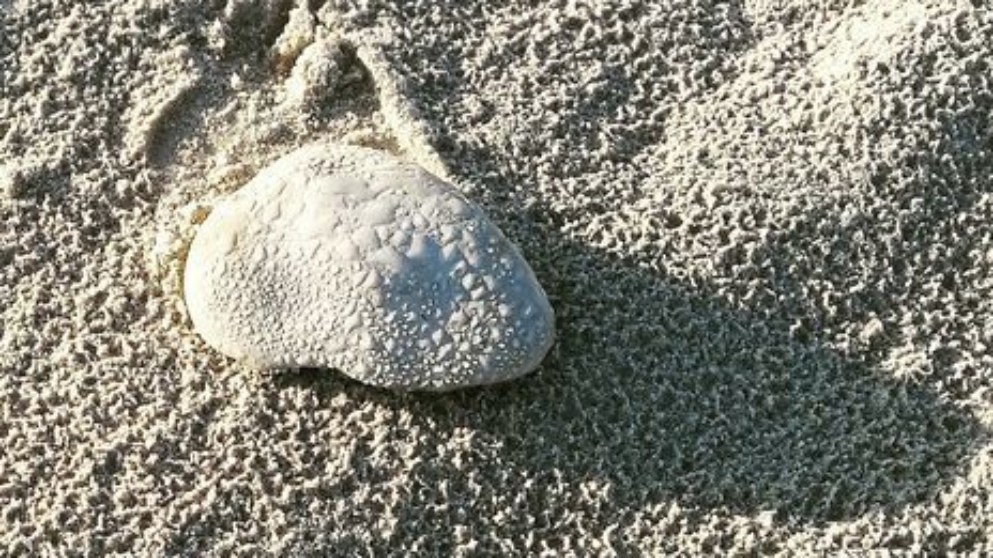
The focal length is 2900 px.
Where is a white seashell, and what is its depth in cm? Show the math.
Location: (364, 276)
Edge pixels: (195, 240), (555, 317)
Apparent size = √((555 - 195)² + (317 - 240)²) = 368 px
Real size ≈ 6.2 cm
Distance from the camera = focal length × real size / apparent size = 2900 × 6.2 / 368 = 48.9 cm
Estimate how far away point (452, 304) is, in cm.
48.7
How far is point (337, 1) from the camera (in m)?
0.535
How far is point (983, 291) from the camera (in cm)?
51.4
